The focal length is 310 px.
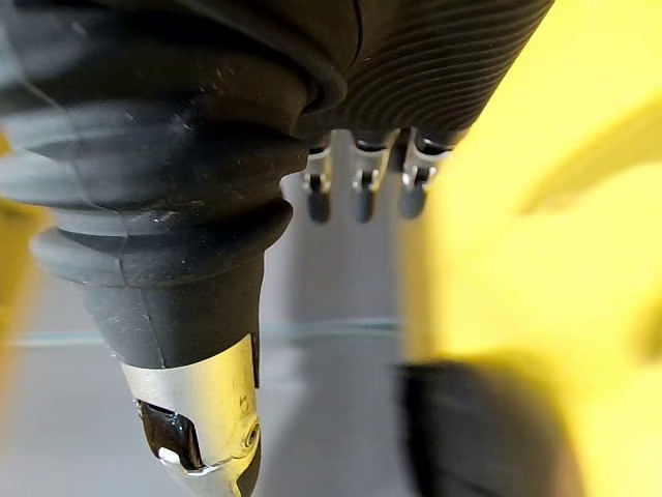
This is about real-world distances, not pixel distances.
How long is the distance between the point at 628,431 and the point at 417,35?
0.198 metres

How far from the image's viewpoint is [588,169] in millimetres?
187

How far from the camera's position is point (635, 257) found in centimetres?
16.1

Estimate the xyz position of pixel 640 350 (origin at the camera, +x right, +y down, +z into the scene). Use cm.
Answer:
(15.4, 4.3, 15.1)

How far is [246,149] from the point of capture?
0.053 meters

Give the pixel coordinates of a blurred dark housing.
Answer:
(486, 430)

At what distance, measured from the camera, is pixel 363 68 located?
0.237ft

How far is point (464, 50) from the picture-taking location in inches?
2.75

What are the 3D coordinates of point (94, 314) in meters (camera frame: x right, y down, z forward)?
(-0.051, 0.012, 0.069)

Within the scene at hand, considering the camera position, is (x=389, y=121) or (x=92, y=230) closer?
(x=92, y=230)

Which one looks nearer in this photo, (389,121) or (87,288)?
(87,288)

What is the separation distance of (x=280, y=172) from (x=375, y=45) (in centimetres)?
3.3

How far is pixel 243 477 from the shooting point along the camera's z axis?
10.4cm

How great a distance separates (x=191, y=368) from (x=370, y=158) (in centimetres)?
12.1

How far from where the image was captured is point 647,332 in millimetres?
151

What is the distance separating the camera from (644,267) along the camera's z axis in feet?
0.516

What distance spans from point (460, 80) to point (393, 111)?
19 mm

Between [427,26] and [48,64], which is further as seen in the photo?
[427,26]
